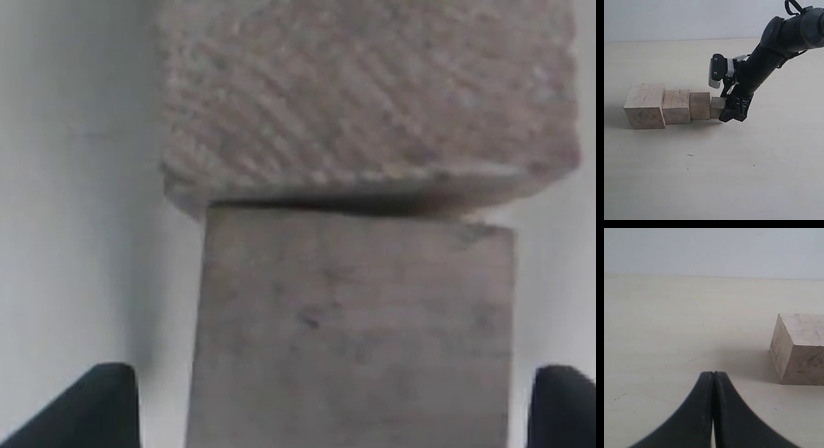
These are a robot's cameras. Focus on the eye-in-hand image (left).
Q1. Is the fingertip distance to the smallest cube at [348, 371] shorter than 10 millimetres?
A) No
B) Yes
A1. A

